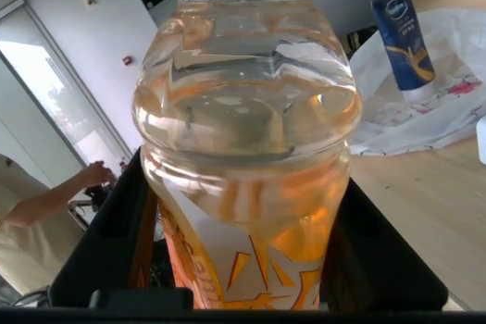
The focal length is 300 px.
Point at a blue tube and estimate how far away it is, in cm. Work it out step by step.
Position in the image: (392, 7)
Opposite edges: (384, 45), (421, 33)
Size in pixels = √((421 − 384)² + (45 − 33)²) = 39 px
True size ≈ 6.8 cm
Depth = focal length × true size / size in pixels = 300 × 6.8 / 39 = 52.3 cm
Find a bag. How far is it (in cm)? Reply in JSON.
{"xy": [404, 126], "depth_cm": 42.9}
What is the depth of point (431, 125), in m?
0.41
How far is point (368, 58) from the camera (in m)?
0.59
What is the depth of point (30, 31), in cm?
372.4
